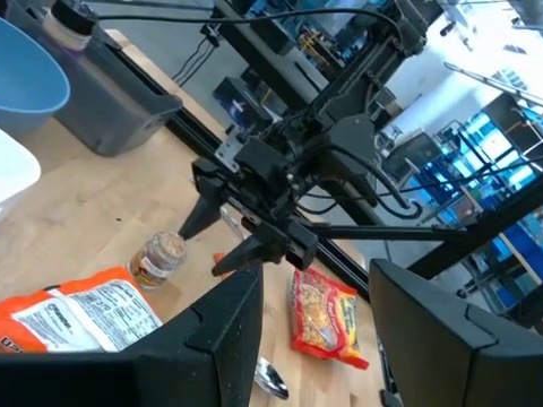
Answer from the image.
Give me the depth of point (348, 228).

68.0 cm

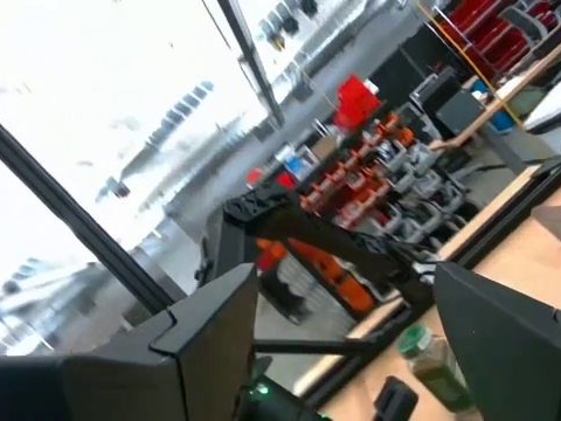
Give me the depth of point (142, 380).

4.9 cm

